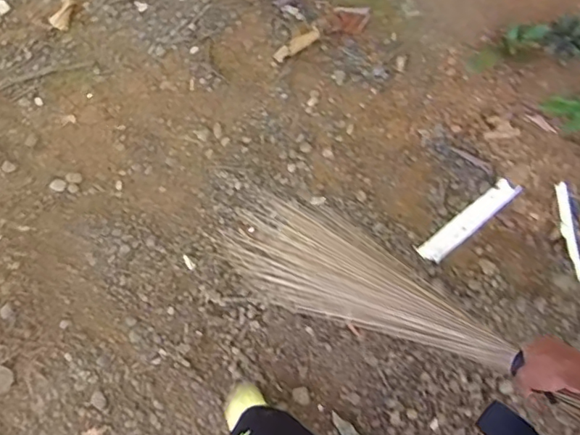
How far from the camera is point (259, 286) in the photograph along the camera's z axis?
1.51m

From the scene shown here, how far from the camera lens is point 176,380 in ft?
4.59

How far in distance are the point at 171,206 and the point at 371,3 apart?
3.402 feet

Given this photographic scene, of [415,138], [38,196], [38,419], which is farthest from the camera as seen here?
[415,138]

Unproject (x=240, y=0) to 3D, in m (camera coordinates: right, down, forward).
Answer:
(-0.181, -0.793, 1.919)

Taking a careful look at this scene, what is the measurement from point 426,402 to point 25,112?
149.8 centimetres

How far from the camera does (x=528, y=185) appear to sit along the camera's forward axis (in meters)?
1.68

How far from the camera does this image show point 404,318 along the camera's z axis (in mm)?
914

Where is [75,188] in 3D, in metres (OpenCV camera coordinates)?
(-0.652, -0.087, 1.593)

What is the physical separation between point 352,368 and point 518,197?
76.3 centimetres

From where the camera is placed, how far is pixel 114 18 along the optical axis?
186.7cm

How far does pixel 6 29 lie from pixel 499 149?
5.619 ft

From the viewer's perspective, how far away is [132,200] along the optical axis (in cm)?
159.2

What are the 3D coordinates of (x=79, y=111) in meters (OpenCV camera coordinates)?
(-0.683, -0.345, 1.703)

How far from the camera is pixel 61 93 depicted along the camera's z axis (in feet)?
5.64

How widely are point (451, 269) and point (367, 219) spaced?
0.29 m

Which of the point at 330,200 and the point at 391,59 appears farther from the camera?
the point at 391,59

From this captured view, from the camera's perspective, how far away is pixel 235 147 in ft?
5.54

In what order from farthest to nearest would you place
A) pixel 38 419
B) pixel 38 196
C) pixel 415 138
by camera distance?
pixel 415 138 > pixel 38 196 > pixel 38 419

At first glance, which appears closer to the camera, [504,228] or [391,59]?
[504,228]

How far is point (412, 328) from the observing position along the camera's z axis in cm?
90.4

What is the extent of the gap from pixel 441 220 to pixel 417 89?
0.47 m

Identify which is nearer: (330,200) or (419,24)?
(330,200)
